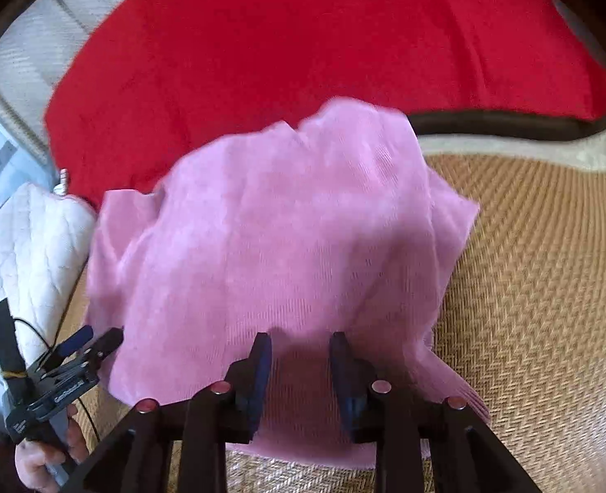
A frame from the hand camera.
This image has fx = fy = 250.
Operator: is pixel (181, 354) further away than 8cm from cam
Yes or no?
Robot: Yes.
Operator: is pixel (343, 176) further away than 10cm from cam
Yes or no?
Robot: Yes.
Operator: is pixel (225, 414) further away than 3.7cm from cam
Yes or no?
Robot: Yes.
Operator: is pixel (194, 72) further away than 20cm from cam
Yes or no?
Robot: Yes.
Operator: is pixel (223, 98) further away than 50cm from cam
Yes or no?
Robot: No.
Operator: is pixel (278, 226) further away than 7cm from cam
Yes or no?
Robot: Yes.
